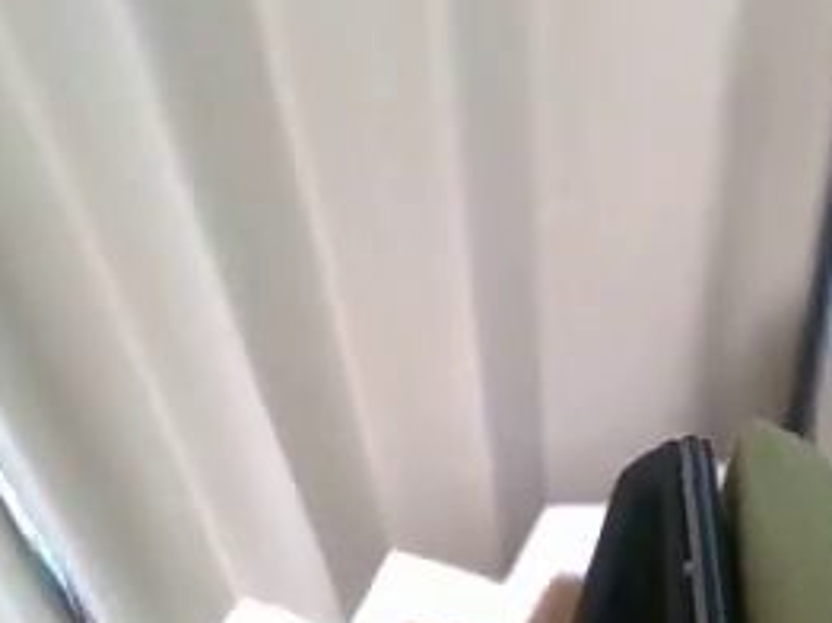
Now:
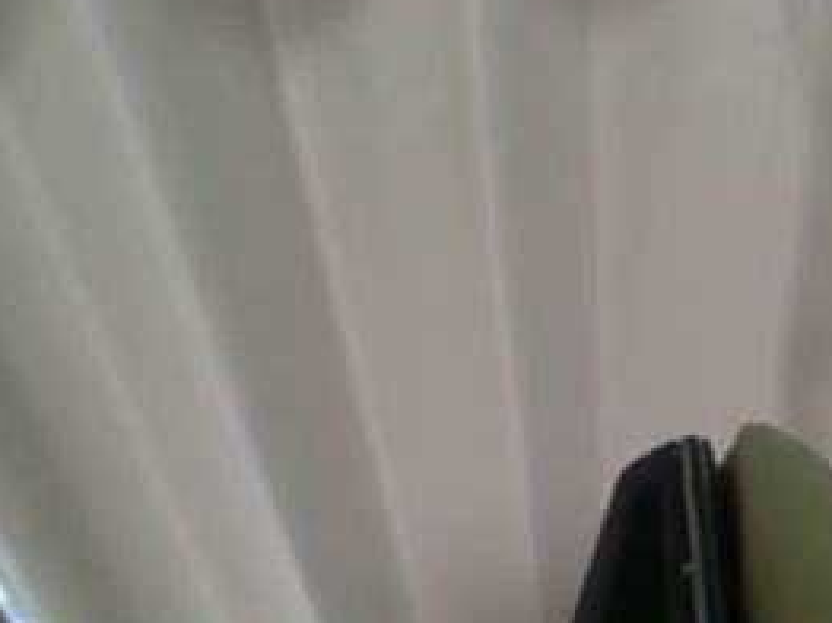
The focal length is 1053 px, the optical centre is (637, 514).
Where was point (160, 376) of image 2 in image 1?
[80, 60]
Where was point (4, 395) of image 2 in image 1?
out of view
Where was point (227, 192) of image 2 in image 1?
out of view
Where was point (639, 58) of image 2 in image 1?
out of view
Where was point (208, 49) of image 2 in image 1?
out of view
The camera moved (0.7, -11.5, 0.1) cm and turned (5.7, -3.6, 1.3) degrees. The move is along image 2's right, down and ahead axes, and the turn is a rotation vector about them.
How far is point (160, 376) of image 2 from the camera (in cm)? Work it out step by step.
Same point in image 1: (80, 60)
Lens distortion: small
With the camera's turn undone = (80, 60) rotated by (-5.7, 3.6, -1.3) degrees = (172, 202)
Shift in y = 202 - 376 = -174 px
Pixels from centre = 202 - 514 = -312 px
Depth = (focal length * move down - pixels from centre * move ahead) / shift = (1053 * (-11.5) - (-312) * 0.1) / (-174) = (-12109.5 - (-31.2)) / (-174) = -12078.3 / (-174) = 69.4 cm
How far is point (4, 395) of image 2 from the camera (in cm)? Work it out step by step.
Same point in image 1: out of view, so can't triangulate
Depth: about 65.1 cm
